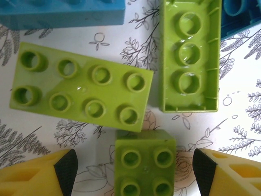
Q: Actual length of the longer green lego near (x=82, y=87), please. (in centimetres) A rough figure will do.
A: Somewhere around 6 cm.
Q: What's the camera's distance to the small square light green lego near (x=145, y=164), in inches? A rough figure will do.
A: I'd estimate 3 in.
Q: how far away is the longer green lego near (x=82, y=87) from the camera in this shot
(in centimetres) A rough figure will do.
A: Roughly 7 cm from the viewpoint.
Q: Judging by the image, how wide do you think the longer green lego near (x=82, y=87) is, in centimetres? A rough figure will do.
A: I'd say 3 cm.
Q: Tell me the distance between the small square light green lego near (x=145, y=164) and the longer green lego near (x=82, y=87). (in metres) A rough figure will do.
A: roughly 0.05 m
